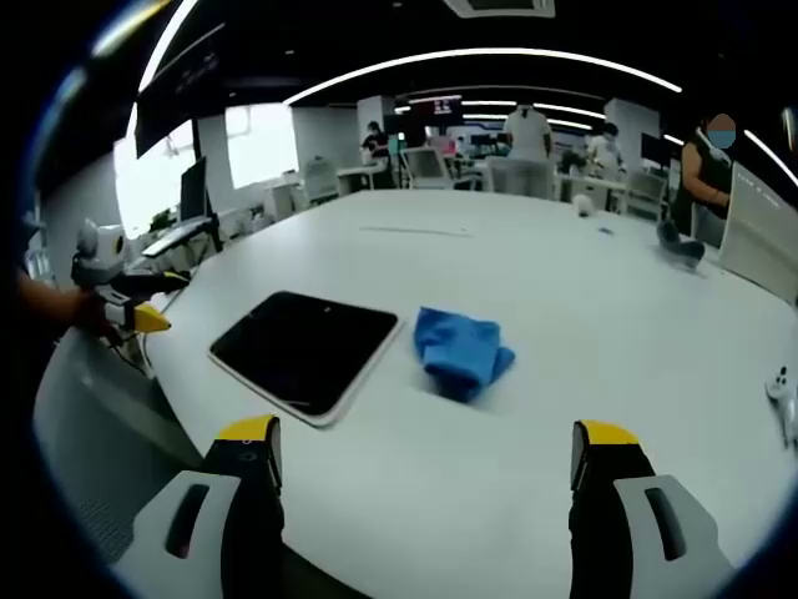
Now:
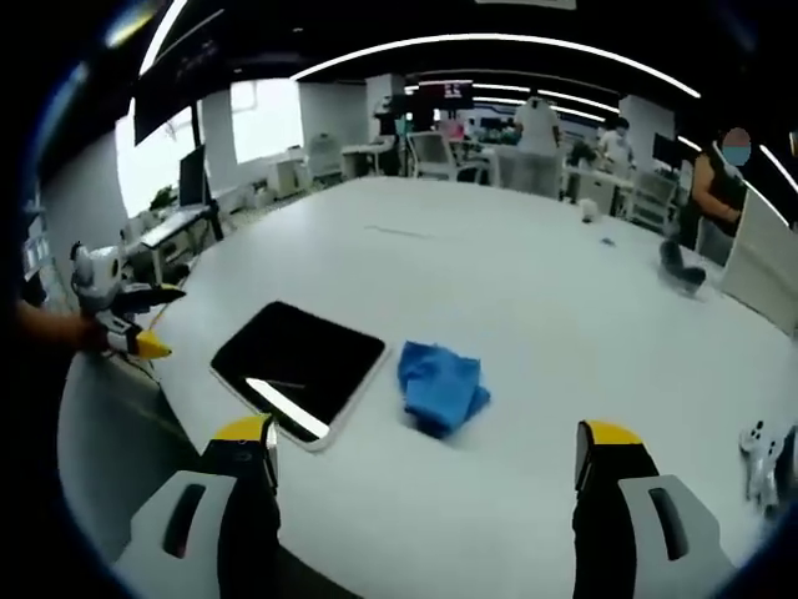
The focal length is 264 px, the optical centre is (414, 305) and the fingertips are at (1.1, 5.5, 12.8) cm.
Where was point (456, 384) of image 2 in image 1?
[477, 345]
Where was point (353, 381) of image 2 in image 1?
[364, 354]
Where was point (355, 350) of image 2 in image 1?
[367, 325]
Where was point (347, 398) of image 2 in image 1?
[358, 371]
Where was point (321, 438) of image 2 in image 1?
[329, 411]
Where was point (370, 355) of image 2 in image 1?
[383, 329]
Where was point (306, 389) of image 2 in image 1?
[313, 365]
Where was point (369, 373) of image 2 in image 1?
[382, 345]
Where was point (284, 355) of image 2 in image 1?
[290, 335]
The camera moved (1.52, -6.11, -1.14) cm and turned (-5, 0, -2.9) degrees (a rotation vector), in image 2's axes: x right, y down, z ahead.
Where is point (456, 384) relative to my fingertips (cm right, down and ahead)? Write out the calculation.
In image 1: (477, 345)
Lens distortion: small
Without the rotation = (477, 345) rotated by (5, 0, 2.9) degrees = (475, 325)
Parallax in y = 325 − 384 = -59 px
Pixels from centre = 325 − 305 = 20 px
Depth = (focal length × move down − pixels from centre × move ahead) ÷ parallax = (264 × (-6.11) − 20 × (-1.14)) ÷ (-59) = (-1613.04 − (-22.8)) ÷ (-59) = -1590.24 ÷ (-59) = 27.0 cm
Right of the camera ≈ 4.4 cm
Down from the camera ≈ 8.3 cm
From the fingertips = (right, down, depth) − fingertips = (4.4, 8.3, 27.0) − (1.1, 5.5, 12.8) = (3.3, 2.8, 14.2) cm
If I closed now, would that point be between the fingertips? no
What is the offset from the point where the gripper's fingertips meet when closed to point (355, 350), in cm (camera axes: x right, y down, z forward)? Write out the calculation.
In image 1: (367, 325)
Lens distortion: small
Without the rotation = (367, 325) rotated by (5, 0, 2.9) degrees = (367, 300)
Parallax in y = 300 − 350 = -50 px
Pixels from centre = 300 − 305 = -5 px
Depth = (focal length × move down − pixels from centre × move ahead) ÷ parallax = (264 × (-6.11) − (-5) × (-1.14)) ÷ (-50) = (-1613.04 − 5.7) ÷ (-50) = -1618.74 ÷ (-50) = 32.4 cm
Right of the camera ≈ -7.4 cm
Down from the camera ≈ 5.6 cm
From the fingertips = (right, down, depth) − fingertips = (-7.4, 5.6, 32.4) − (1.1, 5.5, 12.8) = (-8.5, 0.1, 19.6) cm
If I closed now, would that point be between the fingertips? no
